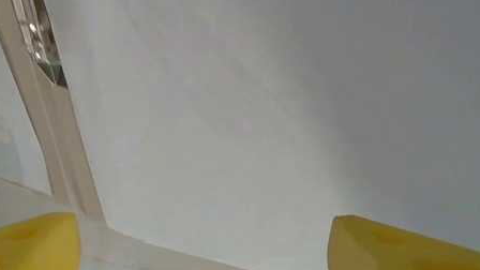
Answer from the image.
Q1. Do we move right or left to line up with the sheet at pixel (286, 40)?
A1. right

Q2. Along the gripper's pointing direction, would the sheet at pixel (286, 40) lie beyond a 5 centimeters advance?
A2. yes

